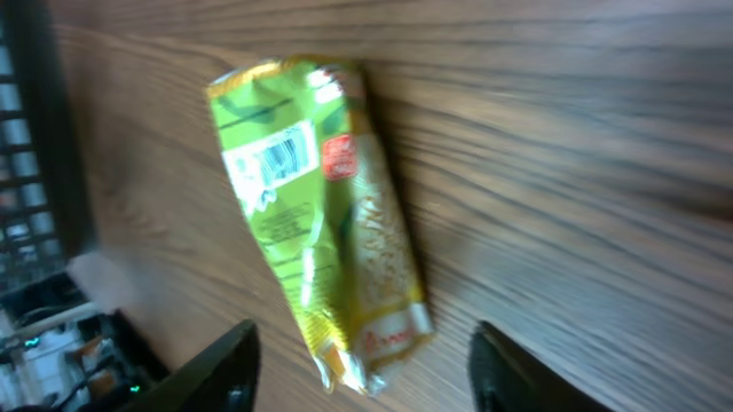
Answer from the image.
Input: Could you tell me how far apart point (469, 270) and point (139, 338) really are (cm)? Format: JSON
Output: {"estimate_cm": 49.7}
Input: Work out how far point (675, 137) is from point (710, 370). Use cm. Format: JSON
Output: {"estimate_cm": 7.1}
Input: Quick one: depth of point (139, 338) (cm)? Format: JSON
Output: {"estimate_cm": 48.6}
